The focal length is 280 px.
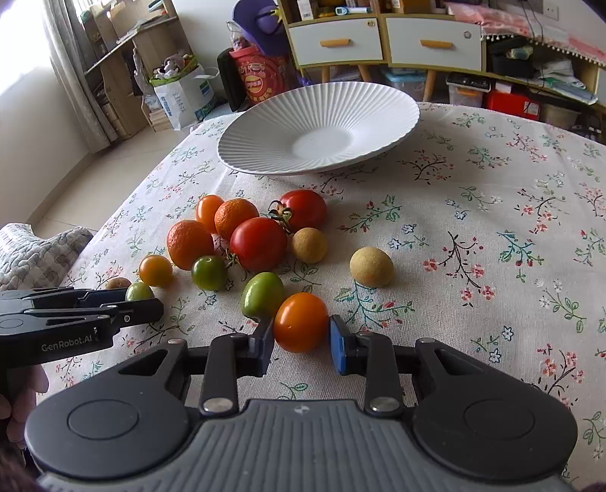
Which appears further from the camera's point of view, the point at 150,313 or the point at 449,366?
the point at 150,313

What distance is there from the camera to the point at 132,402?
0.156 feet

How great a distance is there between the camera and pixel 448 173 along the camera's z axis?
22.4 cm

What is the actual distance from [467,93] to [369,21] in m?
0.471

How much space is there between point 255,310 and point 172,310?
0.086 meters

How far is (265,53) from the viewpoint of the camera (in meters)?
1.004

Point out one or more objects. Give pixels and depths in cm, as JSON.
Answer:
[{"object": "small orange tomato", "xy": [301, 322], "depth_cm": 14.8}, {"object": "green fruit", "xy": [262, 293], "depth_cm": 16.6}]

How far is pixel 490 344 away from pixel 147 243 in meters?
0.313

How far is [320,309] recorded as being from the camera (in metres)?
0.154

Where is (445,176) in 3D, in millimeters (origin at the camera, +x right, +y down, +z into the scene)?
(130, -72, 221)

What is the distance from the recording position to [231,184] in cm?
28.8

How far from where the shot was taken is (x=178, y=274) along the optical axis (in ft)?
0.746

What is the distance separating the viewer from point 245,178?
0.926 ft

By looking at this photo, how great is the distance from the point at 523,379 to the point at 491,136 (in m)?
0.264

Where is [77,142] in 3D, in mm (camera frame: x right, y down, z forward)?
(-1764, -908, 1564)

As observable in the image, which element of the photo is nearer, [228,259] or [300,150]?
[228,259]

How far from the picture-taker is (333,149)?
10.79 inches

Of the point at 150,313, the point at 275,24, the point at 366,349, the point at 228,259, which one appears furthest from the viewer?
the point at 275,24
